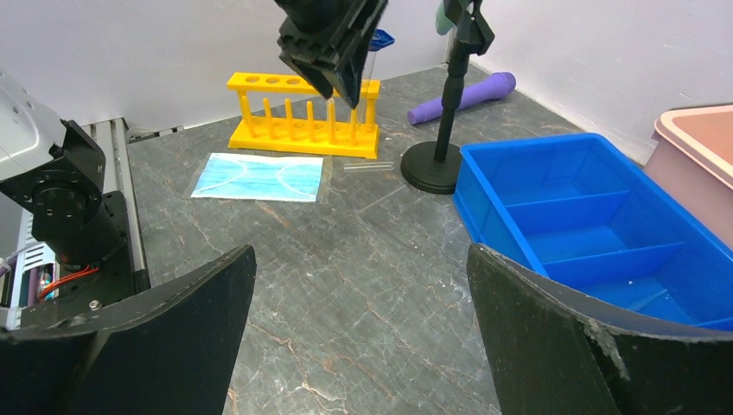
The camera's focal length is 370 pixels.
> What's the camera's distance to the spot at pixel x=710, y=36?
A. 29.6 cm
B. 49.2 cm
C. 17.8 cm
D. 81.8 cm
B
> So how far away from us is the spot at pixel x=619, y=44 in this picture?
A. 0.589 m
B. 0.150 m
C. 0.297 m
A
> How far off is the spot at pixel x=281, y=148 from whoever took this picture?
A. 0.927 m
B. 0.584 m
B
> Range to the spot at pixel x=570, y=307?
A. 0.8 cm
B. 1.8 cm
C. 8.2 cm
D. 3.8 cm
C
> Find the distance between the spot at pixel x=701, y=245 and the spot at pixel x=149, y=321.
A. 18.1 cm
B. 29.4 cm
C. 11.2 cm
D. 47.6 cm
D
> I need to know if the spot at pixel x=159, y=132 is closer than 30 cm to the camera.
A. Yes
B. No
B
